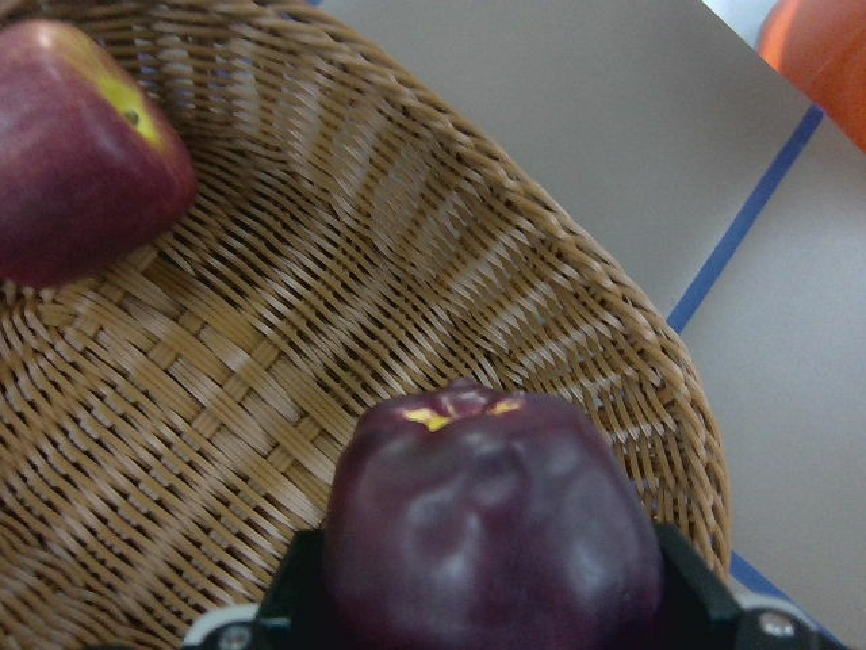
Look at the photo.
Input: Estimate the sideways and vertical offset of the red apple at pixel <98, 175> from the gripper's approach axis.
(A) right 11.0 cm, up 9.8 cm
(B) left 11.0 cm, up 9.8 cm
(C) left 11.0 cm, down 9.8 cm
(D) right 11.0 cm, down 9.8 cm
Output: B
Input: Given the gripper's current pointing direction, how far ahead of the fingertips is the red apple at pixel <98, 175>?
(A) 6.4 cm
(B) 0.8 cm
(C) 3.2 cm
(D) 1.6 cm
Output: C
